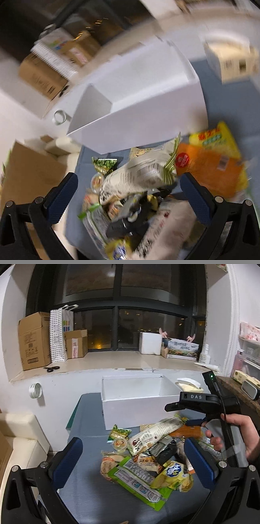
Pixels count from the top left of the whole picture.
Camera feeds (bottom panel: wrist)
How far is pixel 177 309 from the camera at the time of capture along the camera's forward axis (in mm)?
904

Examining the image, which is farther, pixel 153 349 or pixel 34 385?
pixel 153 349

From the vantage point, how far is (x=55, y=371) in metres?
0.573

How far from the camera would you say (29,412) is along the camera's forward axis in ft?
2.033

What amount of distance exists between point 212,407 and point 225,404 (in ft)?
0.093

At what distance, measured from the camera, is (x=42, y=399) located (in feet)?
1.966

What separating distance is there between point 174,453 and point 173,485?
82 millimetres

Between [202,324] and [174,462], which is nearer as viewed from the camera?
[174,462]

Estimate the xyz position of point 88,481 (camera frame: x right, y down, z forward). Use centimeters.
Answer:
(-10.7, 21.4, 23.7)

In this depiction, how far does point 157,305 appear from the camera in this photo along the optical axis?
87.8 centimetres

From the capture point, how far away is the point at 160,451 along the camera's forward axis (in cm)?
26.5

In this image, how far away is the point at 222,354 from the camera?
25.92 inches

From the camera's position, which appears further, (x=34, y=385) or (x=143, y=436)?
(x=34, y=385)

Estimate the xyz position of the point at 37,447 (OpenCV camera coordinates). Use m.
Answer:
(-0.628, 0.340, 0.599)

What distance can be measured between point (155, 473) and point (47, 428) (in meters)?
0.787

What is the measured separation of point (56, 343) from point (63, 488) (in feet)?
2.734

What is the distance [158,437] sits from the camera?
31.0cm
